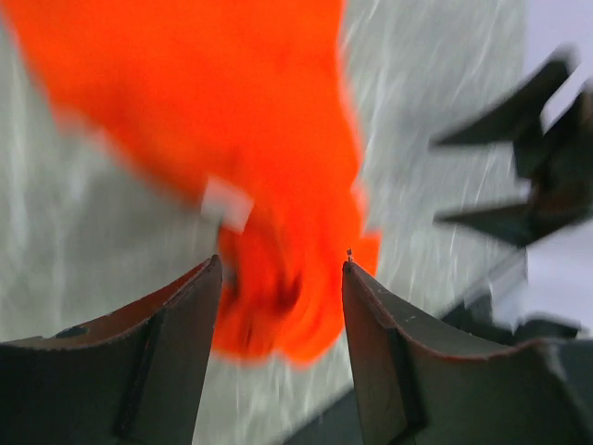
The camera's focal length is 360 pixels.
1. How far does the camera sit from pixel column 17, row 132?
Roughly 19.1 centimeters.
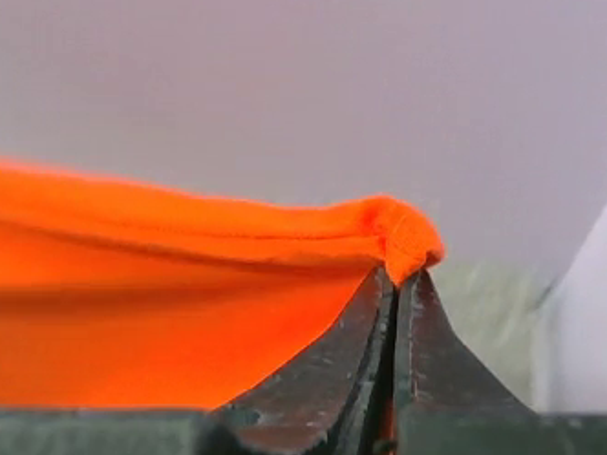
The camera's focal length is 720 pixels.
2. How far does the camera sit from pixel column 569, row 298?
Roughly 75.3 centimeters.
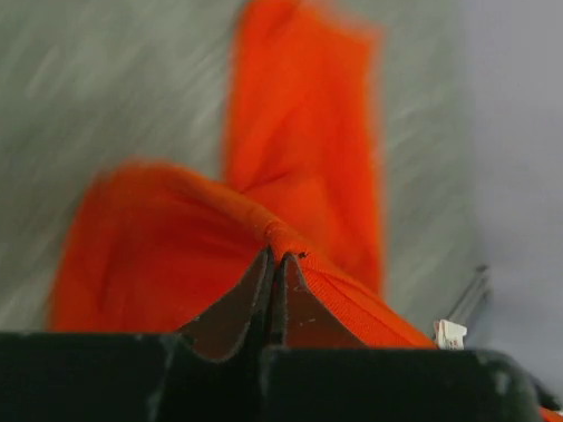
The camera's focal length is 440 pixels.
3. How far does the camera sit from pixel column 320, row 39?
Roughly 40.6 centimeters.
